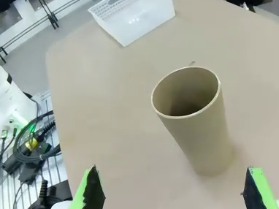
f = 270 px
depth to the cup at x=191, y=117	28.6 centimeters
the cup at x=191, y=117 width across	7.5 centimeters
